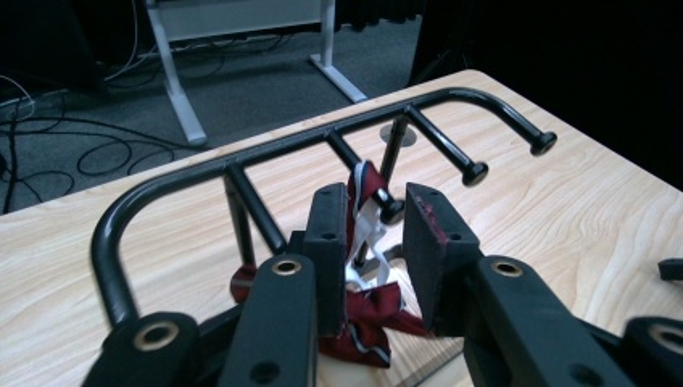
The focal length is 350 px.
Need the farther of pixel (x=461, y=210) and the rack at pixel (x=266, y=153) from the camera. Answer in JSON.
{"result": "pixel (x=461, y=210)"}
Need the farther of pixel (x=347, y=305) and pixel (x=476, y=115) from the camera. Answer in JSON.
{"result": "pixel (x=476, y=115)"}
Need the farther of pixel (x=476, y=176) and pixel (x=84, y=353) from the camera. Answer in JSON.
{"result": "pixel (x=84, y=353)"}
Need the farther of pixel (x=247, y=160) and pixel (x=136, y=218) from the camera. Answer in JSON.
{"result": "pixel (x=136, y=218)"}
